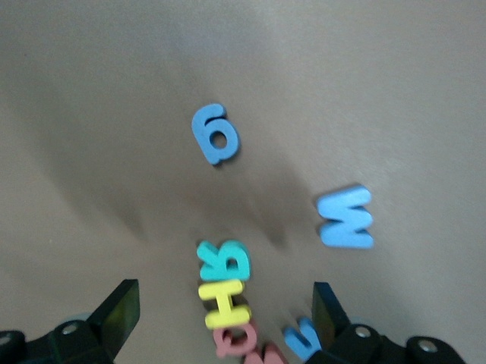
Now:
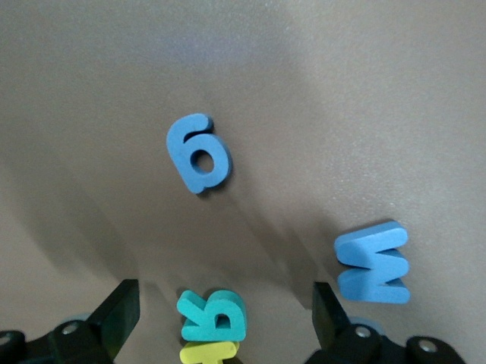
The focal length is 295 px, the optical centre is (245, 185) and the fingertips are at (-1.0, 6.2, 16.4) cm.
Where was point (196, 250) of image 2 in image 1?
[211, 209]
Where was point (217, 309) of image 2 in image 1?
[228, 255]
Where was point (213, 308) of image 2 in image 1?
[225, 254]
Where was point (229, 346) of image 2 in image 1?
[237, 284]
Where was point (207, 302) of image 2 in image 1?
[220, 250]
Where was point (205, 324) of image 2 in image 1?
[218, 267]
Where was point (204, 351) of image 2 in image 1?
[218, 288]
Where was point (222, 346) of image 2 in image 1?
[232, 284]
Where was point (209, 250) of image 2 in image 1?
[221, 208]
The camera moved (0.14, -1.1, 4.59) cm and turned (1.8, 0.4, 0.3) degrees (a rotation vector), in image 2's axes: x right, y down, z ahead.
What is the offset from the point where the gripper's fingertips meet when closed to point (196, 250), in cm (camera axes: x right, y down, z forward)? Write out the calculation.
Same point in image 1: (211, 209)
Lens distortion: small
With the camera's turn undone = (211, 209) rotated by (-1.8, -0.4, -0.3) degrees = (209, 219)
Disparity in y = 219 − 250 = -31 px
Pixels from centre = 219 − 185 = 34 px
Depth = (focal length × move down − pixels from centre × move ahead) / disparity = (295 × (-1.1) − 34 × 4.59) / (-31) = (-324.5 − 156.06) / (-31) = -480.56 / (-31) = 15.5 cm
Right of the camera = (x − centre x) × depth / focal length = (196 − 245) × 15.5 / 295 = -2.6 cm
Down from the camera = (y − centre y) × depth / focal length = (250 − 185) × 15.5 / 295 = 3.4 cm
From the fingertips = (right, down, depth) − fingertips = (-2.6, 3.4, 15.5) − (-1.0, 6.2, 16.4) = (-1.6, -2.8, -0.9) cm
Between the fingers? no
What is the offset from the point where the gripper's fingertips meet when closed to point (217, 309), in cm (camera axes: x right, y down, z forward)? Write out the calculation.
Same point in image 1: (228, 255)
Lens distortion: small
With the camera's turn undone = (228, 255) rotated by (-1.8, -0.4, -0.3) degrees = (226, 265)
Disparity in y = 265 − 309 = -44 px
Pixels from centre = 265 − 185 = 80 px
Depth = (focal length × move down − pixels from centre × move ahead) / disparity = (295 × (-1.1) − 80 × 4.59) / (-44) = (-324.5 − 367.2) / (-44) = -691.7 / (-44) = 15.7 cm
Right of the camera = (x − centre x) × depth / focal length = (217 − 245) × 15.7 / 295 = -1.5 cm
Down from the camera = (y − centre y) × depth / focal length = (309 − 185) × 15.7 / 295 = 6.6 cm
From the fingertips = (right, down, depth) − fingertips = (-1.5, 6.6, 15.7) − (-1.0, 6.2, 16.4) = (-0.5, 0.4, -0.7) cm
Between the fingers? yes
